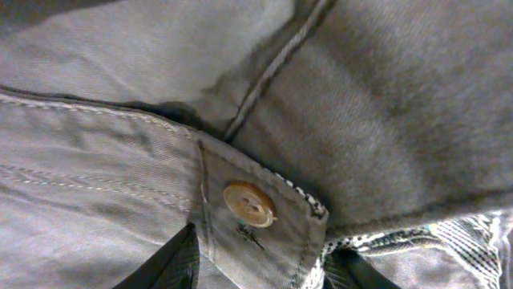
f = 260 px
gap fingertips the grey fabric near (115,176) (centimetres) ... 5.2
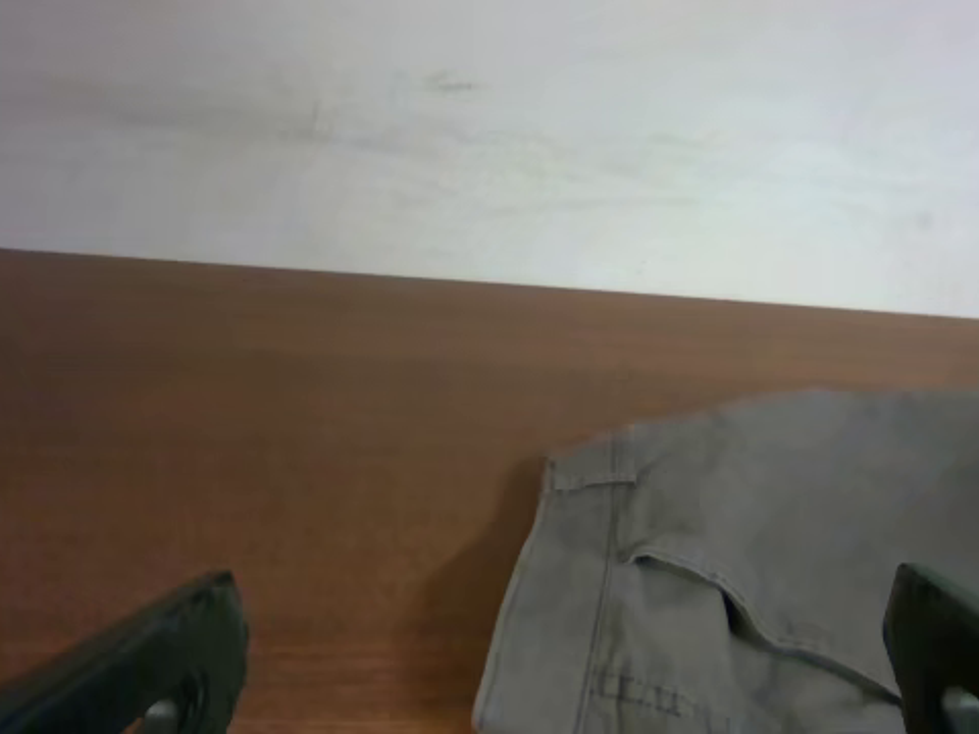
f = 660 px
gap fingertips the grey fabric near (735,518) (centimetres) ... 30.1
